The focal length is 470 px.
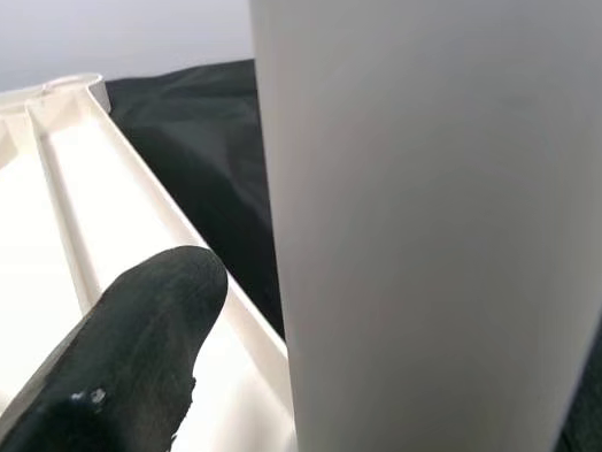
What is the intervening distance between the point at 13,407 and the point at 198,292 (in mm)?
31

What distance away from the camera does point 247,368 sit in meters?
0.14

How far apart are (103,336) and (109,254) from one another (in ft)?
0.53

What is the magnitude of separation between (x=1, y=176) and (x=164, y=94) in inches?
7.45

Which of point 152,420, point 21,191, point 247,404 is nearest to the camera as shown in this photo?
point 152,420

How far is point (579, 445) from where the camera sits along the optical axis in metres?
0.07

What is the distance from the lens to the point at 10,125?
38.2 cm

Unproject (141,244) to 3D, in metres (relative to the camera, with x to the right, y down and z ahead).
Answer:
(-0.075, 0.008, 0.221)

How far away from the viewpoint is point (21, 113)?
0.39 m

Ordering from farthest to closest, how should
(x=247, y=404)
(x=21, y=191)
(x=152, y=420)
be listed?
(x=21, y=191) → (x=247, y=404) → (x=152, y=420)

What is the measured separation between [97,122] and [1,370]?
26.8 centimetres

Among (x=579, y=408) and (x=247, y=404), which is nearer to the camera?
(x=579, y=408)

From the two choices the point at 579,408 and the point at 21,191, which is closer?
the point at 579,408

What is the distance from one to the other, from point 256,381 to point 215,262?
0.06 metres

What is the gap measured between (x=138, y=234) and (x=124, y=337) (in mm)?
173

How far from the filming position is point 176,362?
7.3 cm

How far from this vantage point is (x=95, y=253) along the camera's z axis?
0.714ft

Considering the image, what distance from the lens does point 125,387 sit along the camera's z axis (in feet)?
0.20

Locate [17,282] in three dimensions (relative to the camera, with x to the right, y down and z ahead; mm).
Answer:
(-126, 25, 209)

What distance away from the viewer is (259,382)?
0.454 feet

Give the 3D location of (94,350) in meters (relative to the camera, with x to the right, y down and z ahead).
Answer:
(-0.028, 0.017, 0.064)

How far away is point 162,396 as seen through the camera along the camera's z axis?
0.07 meters
